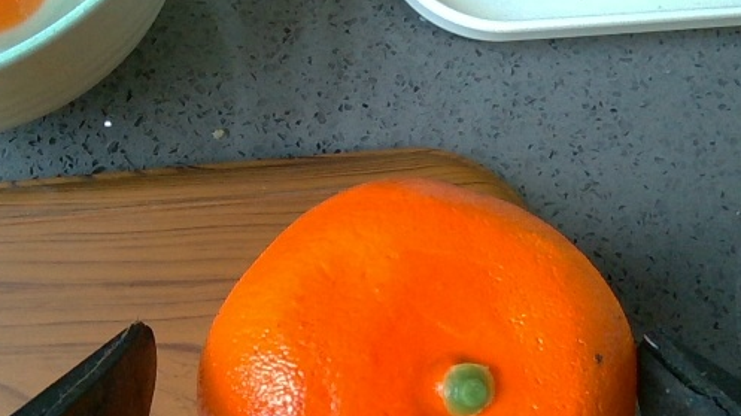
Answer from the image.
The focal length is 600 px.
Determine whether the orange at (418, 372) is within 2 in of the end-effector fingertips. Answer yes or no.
yes
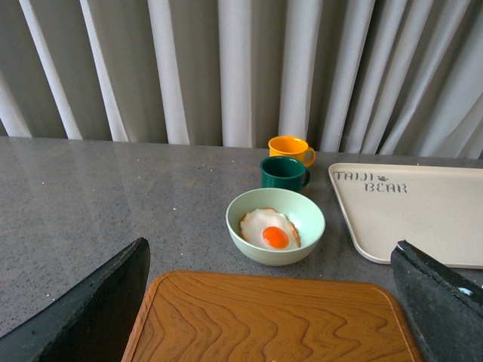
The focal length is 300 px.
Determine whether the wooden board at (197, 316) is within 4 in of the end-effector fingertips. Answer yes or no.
no
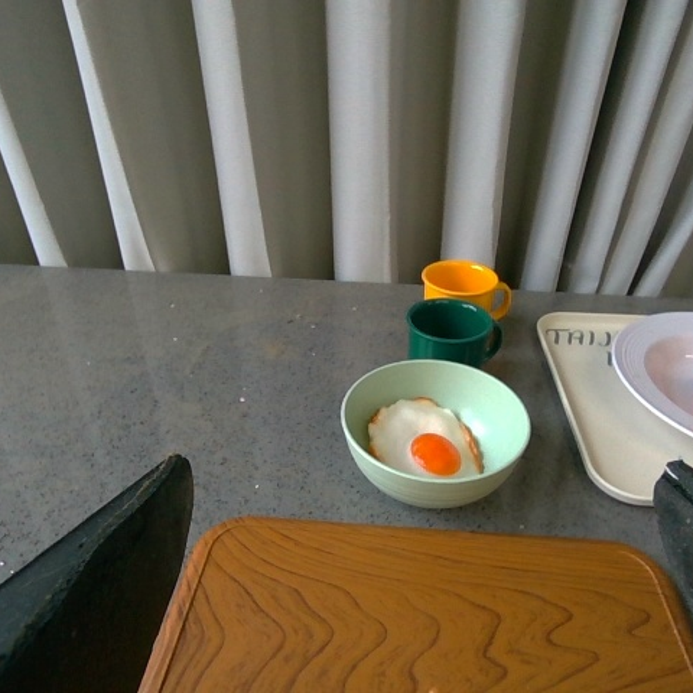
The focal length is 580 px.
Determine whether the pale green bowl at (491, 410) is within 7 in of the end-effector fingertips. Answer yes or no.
no
